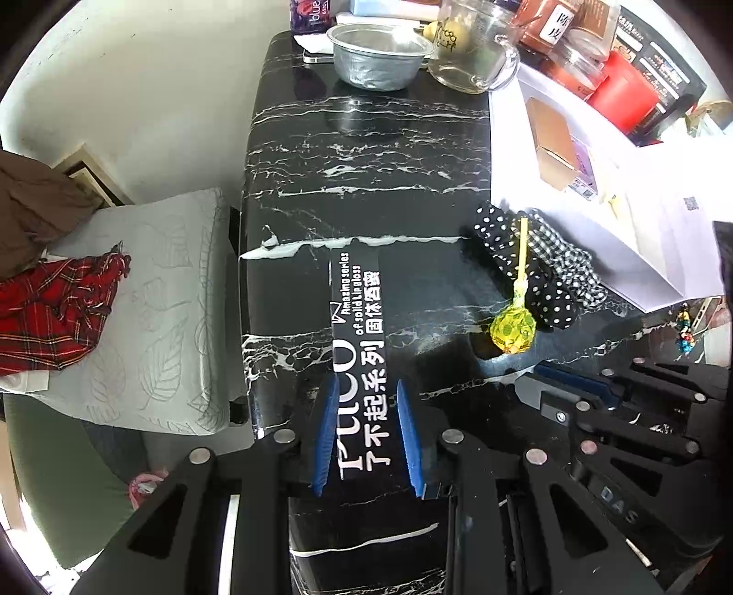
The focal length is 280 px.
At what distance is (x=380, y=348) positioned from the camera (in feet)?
0.501

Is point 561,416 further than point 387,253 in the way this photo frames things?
No

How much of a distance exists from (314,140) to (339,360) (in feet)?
0.531

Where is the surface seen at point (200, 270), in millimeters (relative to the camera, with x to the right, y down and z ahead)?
(-295, -69, 438)

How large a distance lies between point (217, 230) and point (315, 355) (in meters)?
0.450

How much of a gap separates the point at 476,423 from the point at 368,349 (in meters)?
0.079

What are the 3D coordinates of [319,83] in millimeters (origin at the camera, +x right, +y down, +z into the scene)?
(-44, -219, 205)

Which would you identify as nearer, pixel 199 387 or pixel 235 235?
pixel 199 387

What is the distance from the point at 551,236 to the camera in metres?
0.140

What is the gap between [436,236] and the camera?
0.568 feet

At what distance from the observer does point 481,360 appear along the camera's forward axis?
15.7cm

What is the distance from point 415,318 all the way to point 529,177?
11.3 centimetres

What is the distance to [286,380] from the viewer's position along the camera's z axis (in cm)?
14.3

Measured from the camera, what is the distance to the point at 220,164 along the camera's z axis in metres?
0.504

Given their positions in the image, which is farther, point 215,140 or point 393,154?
point 215,140

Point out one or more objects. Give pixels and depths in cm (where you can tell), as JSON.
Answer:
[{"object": "glass mug", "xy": [472, 51]}, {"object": "long black lip-gloss box", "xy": [360, 321], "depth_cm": 15.5}, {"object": "foil bowl", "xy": [380, 55]}, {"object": "cushioned seat", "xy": [151, 321], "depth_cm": 39.9}]

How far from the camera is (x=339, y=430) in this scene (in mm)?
140

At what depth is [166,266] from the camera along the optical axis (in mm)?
426
